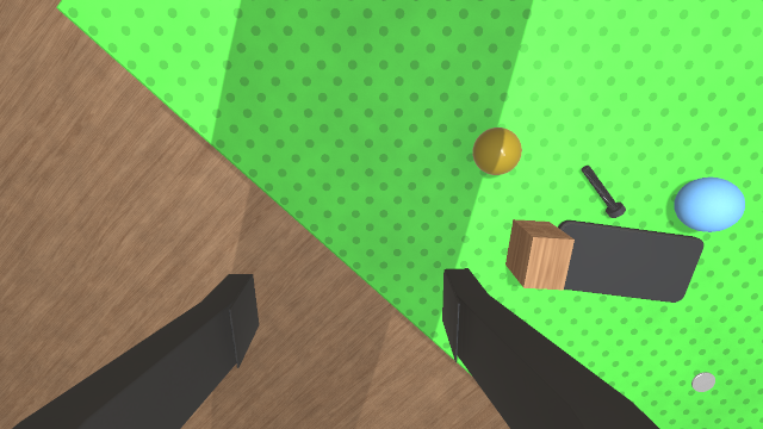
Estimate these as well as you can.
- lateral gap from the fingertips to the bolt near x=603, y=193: right by 217 mm
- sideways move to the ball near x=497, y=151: right by 109 mm
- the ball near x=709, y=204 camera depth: 330 mm
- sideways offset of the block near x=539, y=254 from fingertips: right by 148 mm
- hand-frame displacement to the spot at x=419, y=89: right by 50 mm; up by 79 mm; forward by 212 mm
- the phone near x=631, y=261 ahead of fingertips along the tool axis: 202 mm
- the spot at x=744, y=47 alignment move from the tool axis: right by 323 mm; up by 114 mm
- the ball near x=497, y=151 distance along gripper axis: 172 mm
